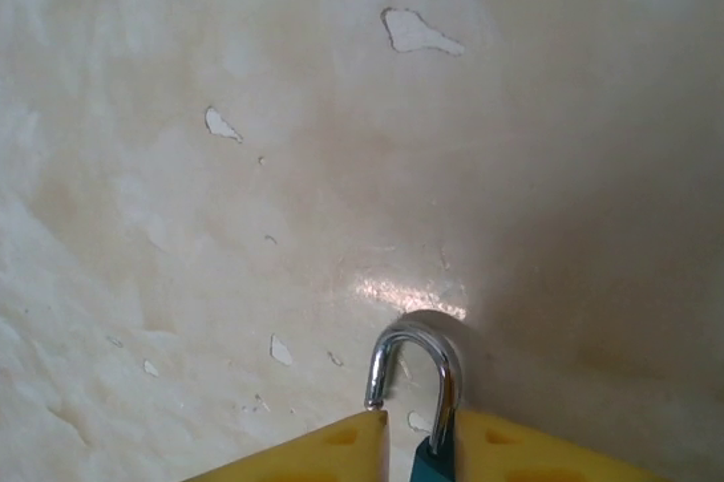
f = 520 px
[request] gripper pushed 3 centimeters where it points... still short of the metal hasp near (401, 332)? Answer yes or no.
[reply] no
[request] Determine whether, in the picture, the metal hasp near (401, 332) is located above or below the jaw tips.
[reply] above
